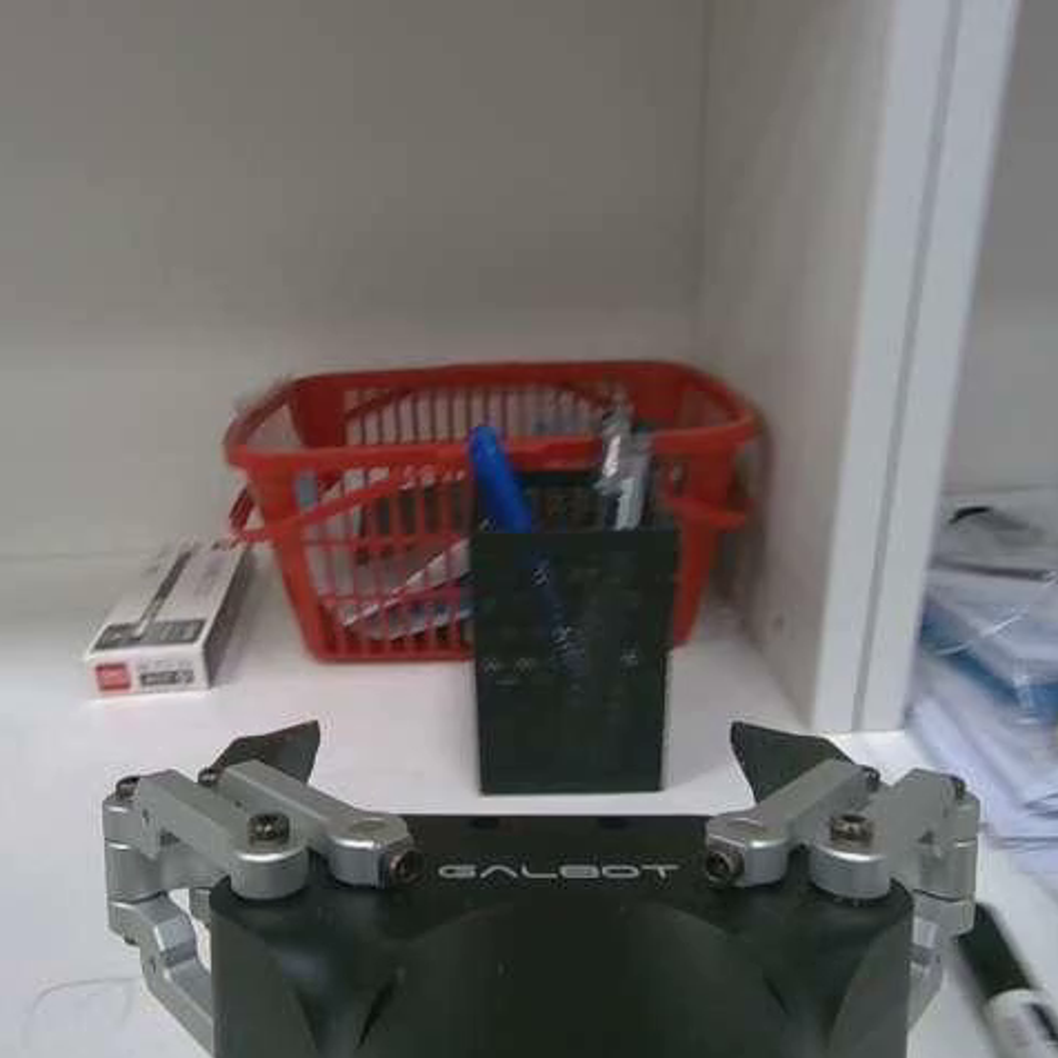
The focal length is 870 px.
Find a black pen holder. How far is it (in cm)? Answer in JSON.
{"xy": [570, 656], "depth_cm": 31.2}
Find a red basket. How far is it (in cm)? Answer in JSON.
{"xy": [341, 454], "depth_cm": 36.9}
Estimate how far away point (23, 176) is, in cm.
49.6
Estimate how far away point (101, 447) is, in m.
0.557
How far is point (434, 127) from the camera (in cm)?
48.9
